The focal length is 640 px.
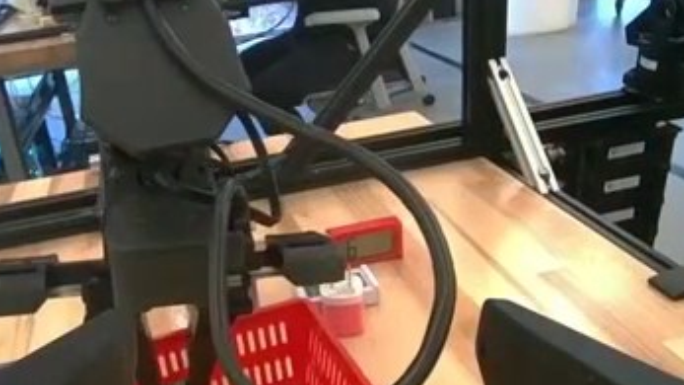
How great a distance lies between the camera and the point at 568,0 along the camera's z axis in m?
4.134

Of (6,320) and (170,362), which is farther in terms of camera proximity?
(6,320)

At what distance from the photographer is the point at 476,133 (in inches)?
28.93

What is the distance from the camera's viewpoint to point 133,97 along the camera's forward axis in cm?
23.1

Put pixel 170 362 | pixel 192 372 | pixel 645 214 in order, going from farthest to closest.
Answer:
pixel 645 214 → pixel 170 362 → pixel 192 372

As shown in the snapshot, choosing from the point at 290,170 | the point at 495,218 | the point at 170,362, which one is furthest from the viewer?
the point at 290,170

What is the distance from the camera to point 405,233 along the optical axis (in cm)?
59.4

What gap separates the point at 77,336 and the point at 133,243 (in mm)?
173

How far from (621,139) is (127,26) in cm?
67.6

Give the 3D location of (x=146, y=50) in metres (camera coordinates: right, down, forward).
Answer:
(-0.073, -0.053, 0.232)

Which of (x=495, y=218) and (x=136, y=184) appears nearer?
(x=136, y=184)

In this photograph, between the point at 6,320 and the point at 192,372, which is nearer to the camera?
the point at 192,372

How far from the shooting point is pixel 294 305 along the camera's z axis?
39.6cm

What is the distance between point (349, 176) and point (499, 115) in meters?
0.173

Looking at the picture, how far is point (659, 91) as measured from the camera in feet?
2.600

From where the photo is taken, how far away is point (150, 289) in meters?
0.261

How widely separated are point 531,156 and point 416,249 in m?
0.177

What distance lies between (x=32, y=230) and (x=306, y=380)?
37.6 cm

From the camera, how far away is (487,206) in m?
0.635

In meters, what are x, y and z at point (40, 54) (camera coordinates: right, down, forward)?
(-0.863, -0.396, 1.739)

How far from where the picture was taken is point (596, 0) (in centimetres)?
475.2

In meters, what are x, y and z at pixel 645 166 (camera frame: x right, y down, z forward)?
(0.351, -0.029, 0.800)

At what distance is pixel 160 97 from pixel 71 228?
457 mm
